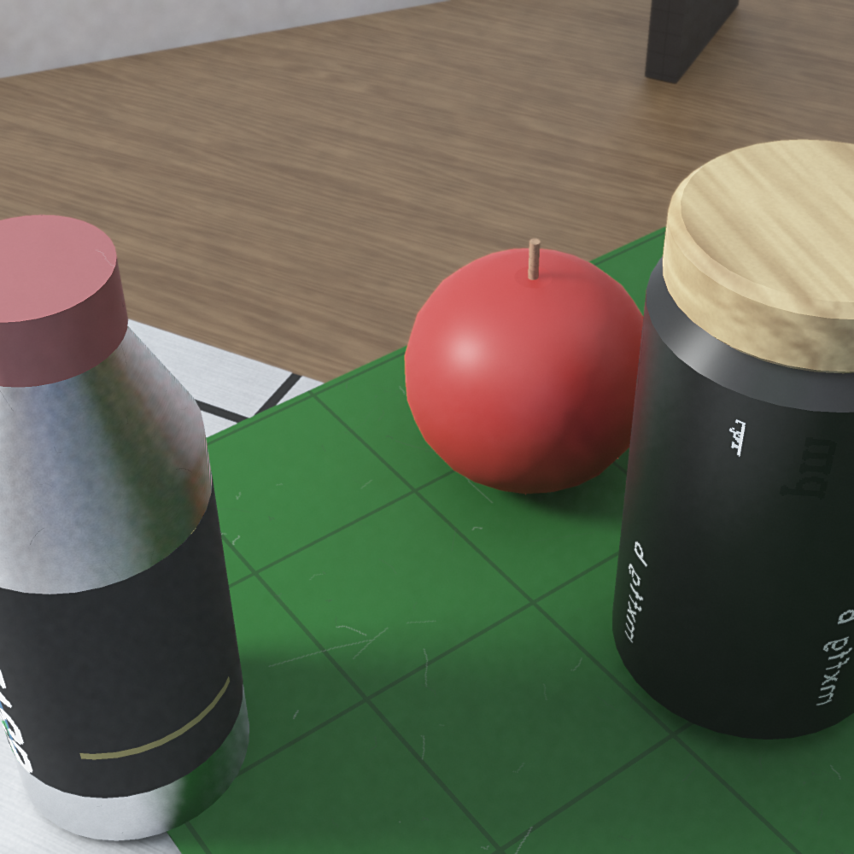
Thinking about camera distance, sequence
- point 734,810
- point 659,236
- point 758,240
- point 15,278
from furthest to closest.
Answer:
point 659,236 → point 734,810 → point 758,240 → point 15,278

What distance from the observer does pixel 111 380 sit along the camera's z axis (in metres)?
0.243

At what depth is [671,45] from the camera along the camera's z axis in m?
2.442

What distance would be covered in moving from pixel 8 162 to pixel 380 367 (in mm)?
2054

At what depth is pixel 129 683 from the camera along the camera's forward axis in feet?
0.889

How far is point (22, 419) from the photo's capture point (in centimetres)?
23.8

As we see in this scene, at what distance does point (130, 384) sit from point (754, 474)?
0.365 feet

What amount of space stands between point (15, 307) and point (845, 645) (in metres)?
0.174

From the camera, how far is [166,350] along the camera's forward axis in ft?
1.396

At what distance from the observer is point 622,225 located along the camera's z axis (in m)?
2.168

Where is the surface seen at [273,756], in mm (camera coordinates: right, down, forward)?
(-33, 71, 317)

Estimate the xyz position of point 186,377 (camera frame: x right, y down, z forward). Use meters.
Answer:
(-0.068, -0.014, 0.416)

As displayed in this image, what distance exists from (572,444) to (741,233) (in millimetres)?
99

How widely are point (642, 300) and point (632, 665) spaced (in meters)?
0.149

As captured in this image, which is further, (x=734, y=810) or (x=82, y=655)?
(x=734, y=810)

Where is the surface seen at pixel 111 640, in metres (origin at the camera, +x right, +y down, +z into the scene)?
(-0.056, 0.038, 0.262)

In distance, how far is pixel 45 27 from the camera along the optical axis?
2.506 metres

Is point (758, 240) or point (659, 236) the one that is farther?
point (659, 236)

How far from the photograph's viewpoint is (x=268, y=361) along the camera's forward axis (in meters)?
1.937

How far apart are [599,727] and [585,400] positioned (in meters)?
0.074

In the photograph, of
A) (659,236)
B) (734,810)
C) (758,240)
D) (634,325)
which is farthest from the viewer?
(659,236)

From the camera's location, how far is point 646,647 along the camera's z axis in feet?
1.029

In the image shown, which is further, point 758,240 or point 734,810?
point 734,810
